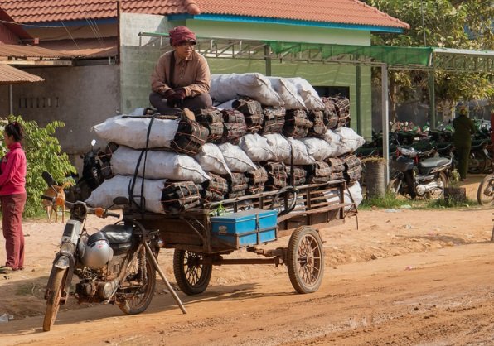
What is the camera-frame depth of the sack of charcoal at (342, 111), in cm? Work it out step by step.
Edge pixels: (339, 95), (343, 126)
Real size across the view ≈ 38.7 cm
Size in pixels = √((343 - 339)² + (126 - 95)²) = 31 px
Focal length ≈ 1040 px
Depth = focal length · real size / size in pixels = 1040 · 38.7 / 31 = 1298.3 cm
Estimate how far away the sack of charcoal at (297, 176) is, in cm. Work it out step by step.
Edge pixels: (286, 172), (307, 172)
Real size across the view ≈ 22.8 cm
Size in pixels = 307 - 286 = 21 px
Depth = focal length · real size / size in pixels = 1040 · 22.8 / 21 = 1129.1 cm
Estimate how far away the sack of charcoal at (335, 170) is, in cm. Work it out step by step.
Edge pixels: (333, 157), (339, 179)
Real size across the view ≈ 26.5 cm
Size in pixels = √((339 - 333)² + (179 - 157)²) = 23 px
Depth = focal length · real size / size in pixels = 1040 · 26.5 / 23 = 1198.3 cm
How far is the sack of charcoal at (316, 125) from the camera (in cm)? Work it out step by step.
Edge pixels: (316, 110), (318, 137)
Real size across the view ≈ 31.5 cm
Size in pixels = √((318 - 316)² + (137 - 110)²) = 27 px
Depth = focal length · real size / size in pixels = 1040 · 31.5 / 27 = 1213.3 cm
